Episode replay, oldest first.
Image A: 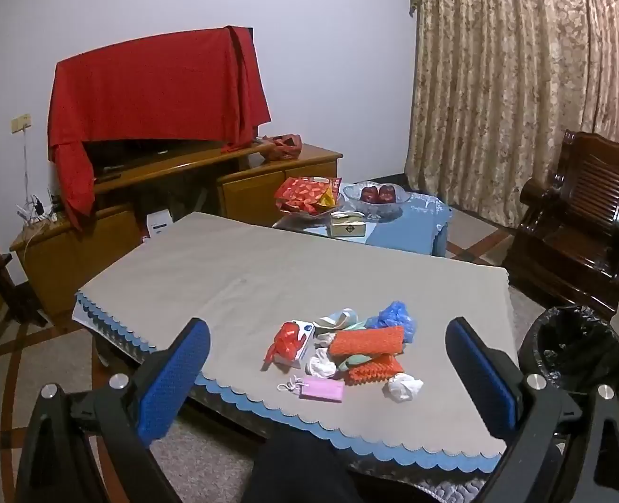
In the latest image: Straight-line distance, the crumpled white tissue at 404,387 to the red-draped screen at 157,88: 159 cm.
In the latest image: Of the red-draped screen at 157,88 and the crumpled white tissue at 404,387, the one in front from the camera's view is the crumpled white tissue.
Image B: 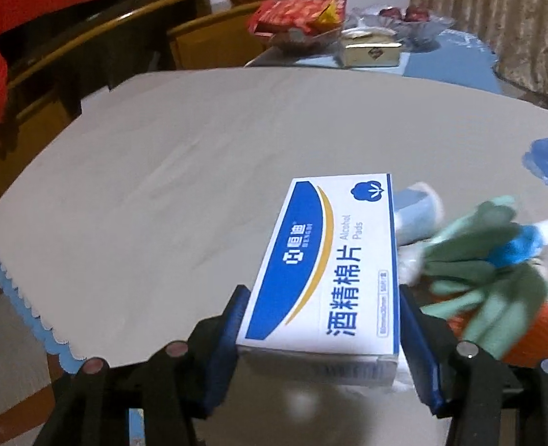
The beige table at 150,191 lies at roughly 37 cm from the camera.
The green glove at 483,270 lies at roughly 17 cm from the camera.
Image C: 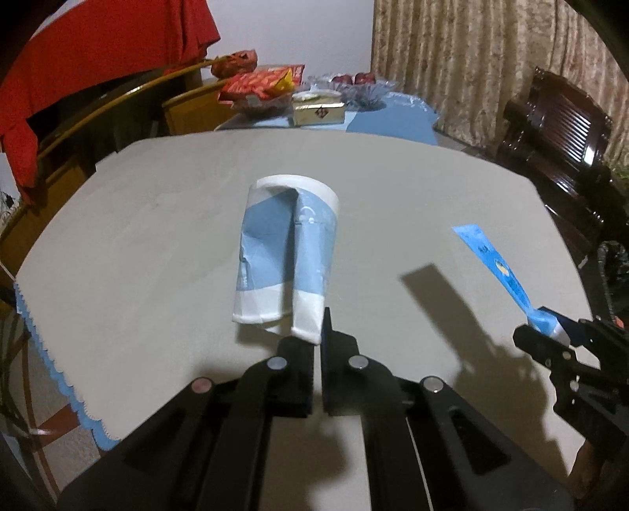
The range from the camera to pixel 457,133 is 171 cm.
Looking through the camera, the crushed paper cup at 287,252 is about 11 cm away.
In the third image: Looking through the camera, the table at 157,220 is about 31 cm away.
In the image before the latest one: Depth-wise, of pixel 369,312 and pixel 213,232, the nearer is pixel 369,312.
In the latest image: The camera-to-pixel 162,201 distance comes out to 34 cm.
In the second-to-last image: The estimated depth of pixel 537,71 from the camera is 129 cm.
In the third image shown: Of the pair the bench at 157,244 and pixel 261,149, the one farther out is pixel 261,149.
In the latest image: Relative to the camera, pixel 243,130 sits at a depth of 51 cm.
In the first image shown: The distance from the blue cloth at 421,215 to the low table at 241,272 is 76 cm.
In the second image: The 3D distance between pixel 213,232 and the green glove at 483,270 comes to 25 cm.
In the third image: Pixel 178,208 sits 33 cm from the camera.
